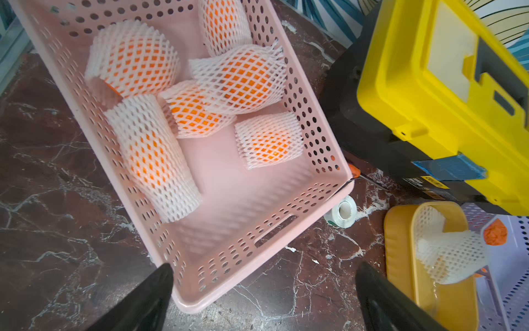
What's nearer the fingertips, the pink basket located at (245,246) or the yellow tray located at (397,257)? the pink basket
